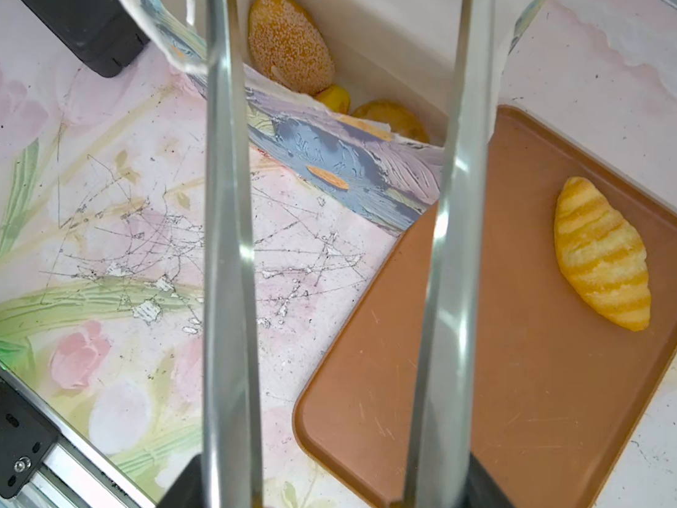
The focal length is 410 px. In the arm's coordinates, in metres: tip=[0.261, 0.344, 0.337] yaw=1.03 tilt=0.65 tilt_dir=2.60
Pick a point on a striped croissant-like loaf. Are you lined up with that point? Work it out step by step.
Striped croissant-like loaf: pixel (596, 240)
Where the gripper would land if it went straight down: (329, 356)
Gap right in the picture ≈ 0.239 m
Gap up in the picture ≈ 0.099 m
Picture right, in the arm's axes = (cos(yaw), sin(yaw)) = (cos(1.03), sin(1.03)) = (0.515, 0.857)
Picture up, in the arm's axes = (-sin(yaw), cos(yaw)) = (-0.857, 0.515)
Move = gap right × picture right + gap up × picture up = 0.239 × (0.515, 0.857) + 0.099 × (-0.857, 0.515) = (0.038, 0.256) m
Target = tip + move = (0.261, 0.344) + (0.038, 0.256) = (0.299, 0.600) m
Distance to move = √(0.038² + 0.256²) = 0.259 m
Lined up (within 0.02 m)? 0.259 ≥ 0.02, so no
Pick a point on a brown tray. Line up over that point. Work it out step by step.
Brown tray: pixel (567, 374)
Where the gripper would land if it went straight down: (329, 356)
Gap right in the picture ≈ 0.229 m
Gap up in the picture ≈ -0.014 m
Picture right, in the arm's axes = (cos(yaw), sin(yaw)) = (cos(1.03), sin(1.03)) = (0.515, 0.857)
Picture up, in the arm's axes = (-sin(yaw), cos(yaw)) = (-0.857, 0.515)
Move = gap right × picture right + gap up × picture up = 0.229 × (0.515, 0.857) + (-0.014) × (-0.857, 0.515) = (0.130, 0.189) m
Target = tip + move = (0.261, 0.344) + (0.130, 0.189) = (0.391, 0.533) m
Distance to move = √(0.130² + 0.189²) = 0.229 m
Lined up before moving (within 0.02 m)? 0.229 ≥ 0.02, so no
